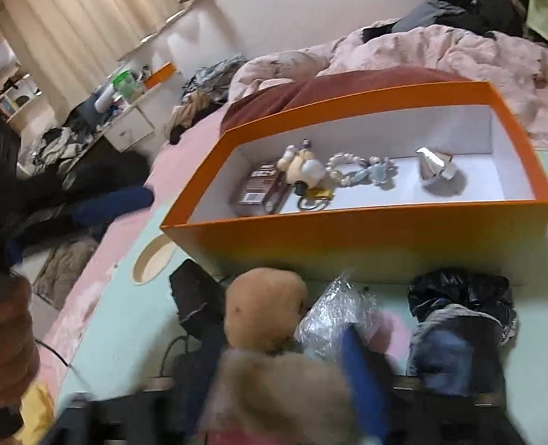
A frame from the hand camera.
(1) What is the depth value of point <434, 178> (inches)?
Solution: 6.9 inches
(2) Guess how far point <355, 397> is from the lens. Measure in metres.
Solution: 0.075 metres
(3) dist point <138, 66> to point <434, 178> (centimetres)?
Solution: 181.2 centimetres
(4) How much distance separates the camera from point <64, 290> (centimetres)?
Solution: 139.7 centimetres
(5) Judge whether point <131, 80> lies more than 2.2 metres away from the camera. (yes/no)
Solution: no
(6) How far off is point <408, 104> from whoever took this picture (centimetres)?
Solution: 18.1 centimetres
